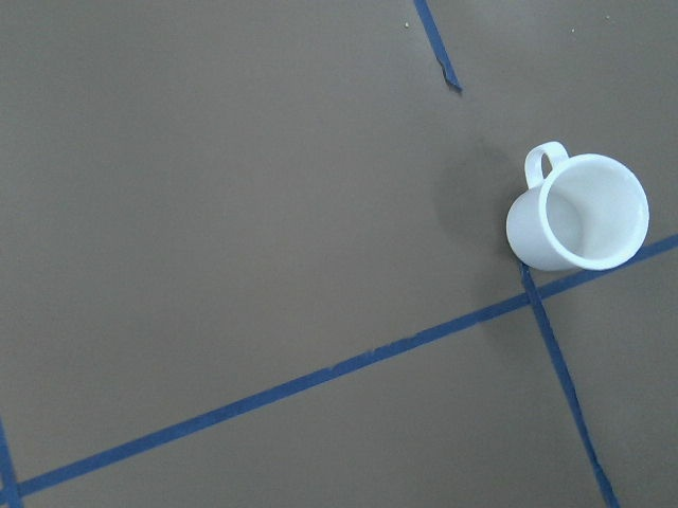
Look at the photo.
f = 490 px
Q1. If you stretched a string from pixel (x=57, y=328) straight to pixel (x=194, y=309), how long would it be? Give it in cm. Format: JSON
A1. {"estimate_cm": 9.7}

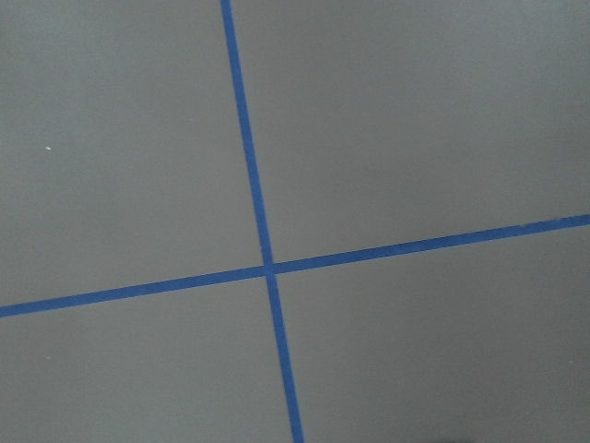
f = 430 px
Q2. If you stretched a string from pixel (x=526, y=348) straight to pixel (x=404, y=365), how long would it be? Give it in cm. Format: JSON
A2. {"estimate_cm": 10.9}

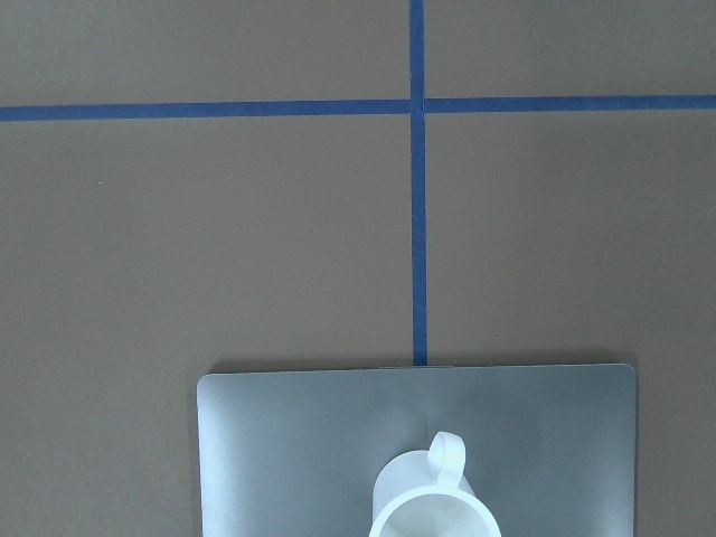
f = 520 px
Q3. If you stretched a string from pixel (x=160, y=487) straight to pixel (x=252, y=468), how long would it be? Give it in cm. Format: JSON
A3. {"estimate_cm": 7.2}

